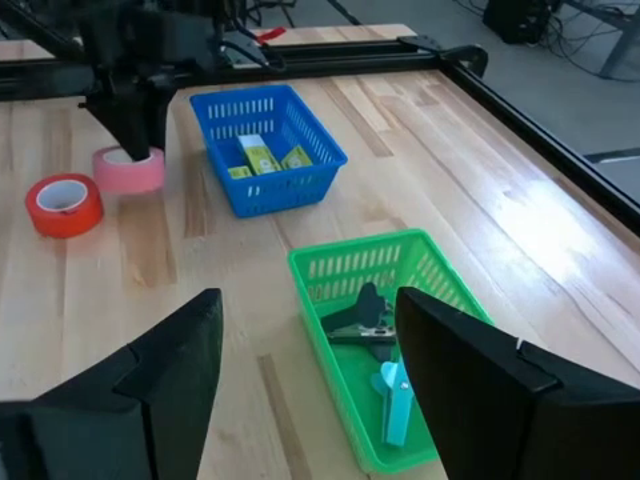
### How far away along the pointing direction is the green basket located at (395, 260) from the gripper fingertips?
21.9 cm ahead.

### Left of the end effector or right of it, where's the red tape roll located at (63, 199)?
The red tape roll located at (63, 199)? left.

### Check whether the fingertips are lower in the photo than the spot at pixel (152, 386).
No.

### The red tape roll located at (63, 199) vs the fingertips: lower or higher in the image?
The red tape roll located at (63, 199) is higher in the image.

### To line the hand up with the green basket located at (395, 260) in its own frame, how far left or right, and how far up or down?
Shift 8.0 cm right and 8.1 cm down.

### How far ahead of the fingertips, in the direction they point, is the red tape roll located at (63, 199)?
Roughly 28.1 cm ahead of the tips.

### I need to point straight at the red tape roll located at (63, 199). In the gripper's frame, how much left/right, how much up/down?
You'd move 20.6 cm left and 4.8 cm down.

